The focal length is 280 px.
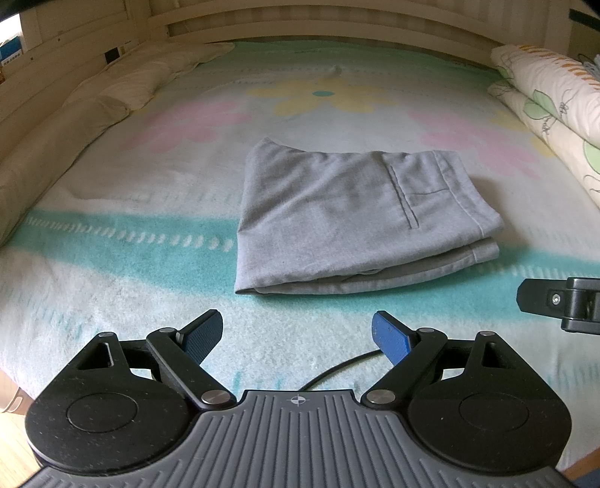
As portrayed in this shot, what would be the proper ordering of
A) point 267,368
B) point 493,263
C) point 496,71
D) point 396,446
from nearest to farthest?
1. point 396,446
2. point 267,368
3. point 493,263
4. point 496,71

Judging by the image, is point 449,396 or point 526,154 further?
point 526,154

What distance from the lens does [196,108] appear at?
598 millimetres

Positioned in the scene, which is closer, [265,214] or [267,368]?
[267,368]

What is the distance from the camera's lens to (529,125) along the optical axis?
0.651 m

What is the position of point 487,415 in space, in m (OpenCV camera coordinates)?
(0.045, 0.037, 0.052)

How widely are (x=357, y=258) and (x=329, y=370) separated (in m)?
0.110

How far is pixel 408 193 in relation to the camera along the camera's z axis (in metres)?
0.332

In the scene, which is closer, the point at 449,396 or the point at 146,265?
the point at 449,396

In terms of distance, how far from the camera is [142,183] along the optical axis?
407 mm

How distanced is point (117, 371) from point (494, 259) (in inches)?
14.89

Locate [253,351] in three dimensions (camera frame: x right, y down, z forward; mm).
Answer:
(-44, 78, 244)

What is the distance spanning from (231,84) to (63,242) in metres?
0.641

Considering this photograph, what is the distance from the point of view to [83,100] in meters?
0.560

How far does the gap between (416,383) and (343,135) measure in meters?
0.490

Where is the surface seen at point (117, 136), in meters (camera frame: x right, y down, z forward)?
(-0.446, -0.304, 0.541)

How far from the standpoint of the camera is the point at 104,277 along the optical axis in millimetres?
296

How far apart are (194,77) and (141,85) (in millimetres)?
193

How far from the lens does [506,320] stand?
0.245 m

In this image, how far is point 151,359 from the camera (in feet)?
0.291

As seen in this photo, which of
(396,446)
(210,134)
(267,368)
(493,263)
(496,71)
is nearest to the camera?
(396,446)

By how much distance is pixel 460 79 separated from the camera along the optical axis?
2.840 feet
